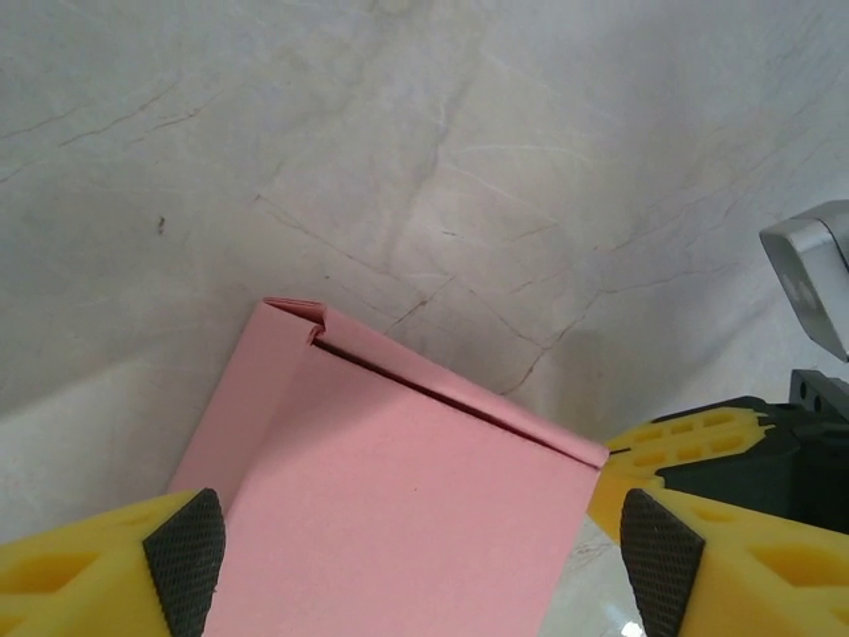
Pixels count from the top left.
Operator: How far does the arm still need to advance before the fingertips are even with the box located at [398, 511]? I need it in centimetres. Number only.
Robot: 1.9
